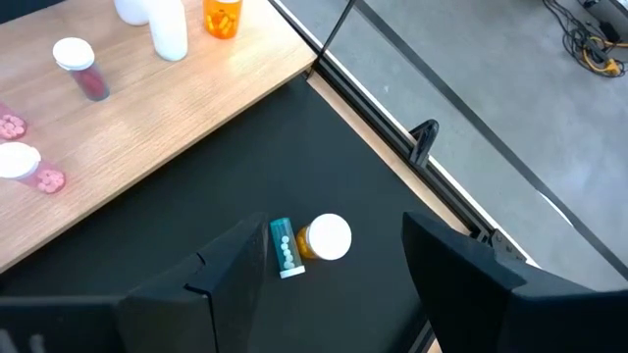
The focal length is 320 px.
sideways offset the orange bottle at pixel x=226, y=21 vs gripper Left by 103 mm
Robot hand: nearer to the white-capped pink bottle at pixel x=25, y=170 or to the white bottle at pixel x=160, y=20? The white-capped pink bottle
What is the projected distance from the fingertips to the orange bottle at pixel x=226, y=21 along the approach direction? Approx. 282 mm
Up or down, going by the wrist camera, to point the end effector at the orange bottle at pixel x=226, y=21? Up
